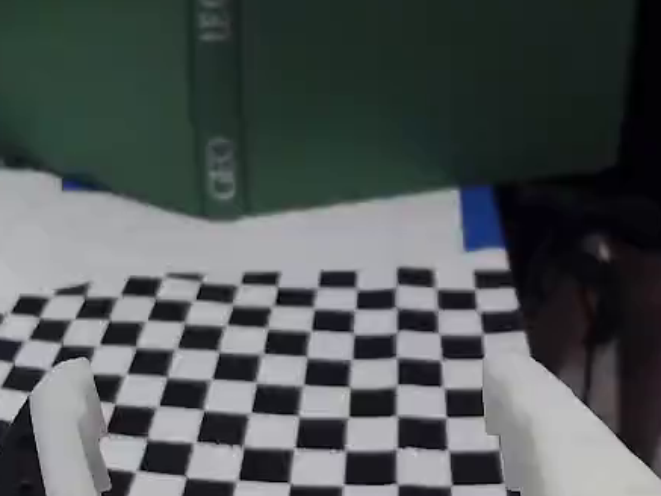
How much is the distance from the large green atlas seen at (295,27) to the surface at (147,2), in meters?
Best guess: 0.09 m.

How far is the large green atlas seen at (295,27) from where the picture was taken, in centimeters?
Looks like 44 cm.

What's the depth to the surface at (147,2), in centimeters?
About 43 cm from the camera.

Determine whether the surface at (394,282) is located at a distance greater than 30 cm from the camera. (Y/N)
Y

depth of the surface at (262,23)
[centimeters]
The camera is 44 cm from the surface at (262,23).

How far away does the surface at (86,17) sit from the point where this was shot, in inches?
It's 18 in away.

